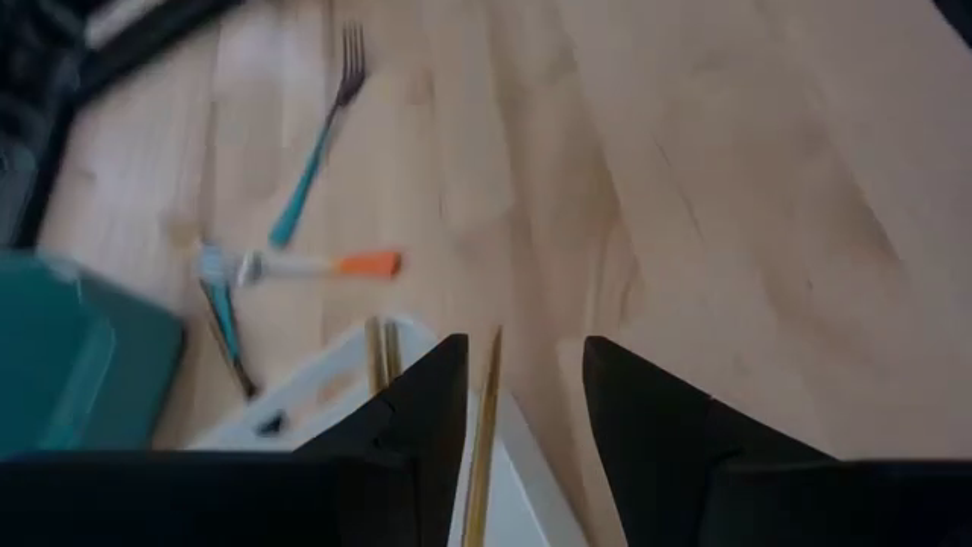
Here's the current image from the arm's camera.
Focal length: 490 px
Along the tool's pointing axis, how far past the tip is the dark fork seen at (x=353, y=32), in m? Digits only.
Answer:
0.348
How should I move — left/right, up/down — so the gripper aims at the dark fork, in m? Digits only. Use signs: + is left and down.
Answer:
[+0.123, -0.108]
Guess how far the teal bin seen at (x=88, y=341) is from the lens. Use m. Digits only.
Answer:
0.393
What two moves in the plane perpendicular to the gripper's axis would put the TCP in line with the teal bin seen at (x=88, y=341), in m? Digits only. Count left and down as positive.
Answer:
[+0.335, +0.127]
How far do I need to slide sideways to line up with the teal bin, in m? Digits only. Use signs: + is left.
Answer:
+0.335
